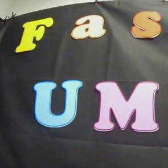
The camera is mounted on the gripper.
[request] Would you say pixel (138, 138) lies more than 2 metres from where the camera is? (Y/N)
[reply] N
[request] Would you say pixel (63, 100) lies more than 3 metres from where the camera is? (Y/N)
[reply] N
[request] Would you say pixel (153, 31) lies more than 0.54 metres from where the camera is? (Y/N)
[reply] Y
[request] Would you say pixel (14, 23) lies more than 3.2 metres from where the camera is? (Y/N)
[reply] N
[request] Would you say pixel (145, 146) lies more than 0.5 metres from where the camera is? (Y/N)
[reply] Y
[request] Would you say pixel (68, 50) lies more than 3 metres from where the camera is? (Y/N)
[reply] N
